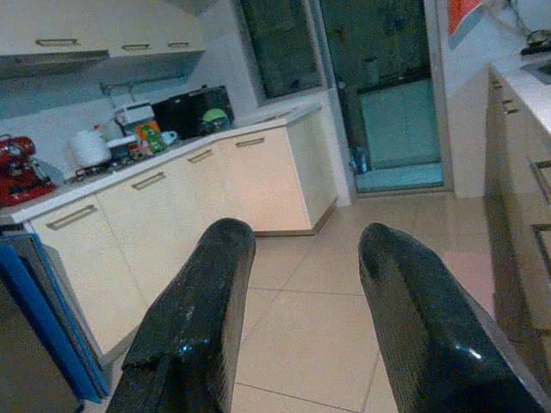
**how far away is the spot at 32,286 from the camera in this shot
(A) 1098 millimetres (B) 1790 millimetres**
(A)

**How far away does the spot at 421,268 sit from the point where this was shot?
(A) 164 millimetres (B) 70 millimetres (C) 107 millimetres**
(B)

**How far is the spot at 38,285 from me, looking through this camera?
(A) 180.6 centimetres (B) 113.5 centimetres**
(B)

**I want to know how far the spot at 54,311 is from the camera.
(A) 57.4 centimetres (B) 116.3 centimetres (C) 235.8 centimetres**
(B)

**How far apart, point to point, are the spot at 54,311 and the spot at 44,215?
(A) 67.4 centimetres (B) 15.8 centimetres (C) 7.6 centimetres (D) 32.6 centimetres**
(D)

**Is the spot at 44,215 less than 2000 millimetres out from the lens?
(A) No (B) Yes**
(B)

